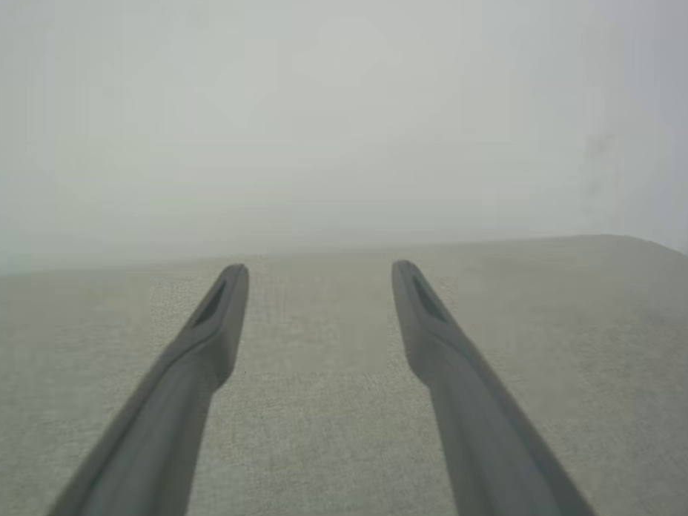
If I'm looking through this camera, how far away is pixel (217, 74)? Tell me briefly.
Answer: In camera coordinates, pixel (217, 74) has a depth of 19.1 in.
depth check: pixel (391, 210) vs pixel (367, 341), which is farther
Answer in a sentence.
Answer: As for pixel (391, 210) and pixel (367, 341), the farther away is pixel (391, 210).
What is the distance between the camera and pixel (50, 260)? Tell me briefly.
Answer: Pixel (50, 260) is at a depth of 21.8 in.
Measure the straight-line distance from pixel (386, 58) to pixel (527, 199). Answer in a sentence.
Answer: The actual distance between pixel (386, 58) and pixel (527, 199) is close to 15.9 in.
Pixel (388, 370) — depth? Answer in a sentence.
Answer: In this image, the depth of pixel (388, 370) is roughly 11.1 in.
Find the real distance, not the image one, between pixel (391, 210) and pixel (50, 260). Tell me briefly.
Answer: Going straight from pixel (391, 210) to pixel (50, 260) covers 22.2 in.
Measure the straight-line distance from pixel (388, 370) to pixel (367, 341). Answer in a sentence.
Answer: A string stretched from pixel (388, 370) to pixel (367, 341) would measure 1.4 in.
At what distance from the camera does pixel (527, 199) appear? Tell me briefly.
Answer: By my estimate, pixel (527, 199) is 28.7 in from the camera.
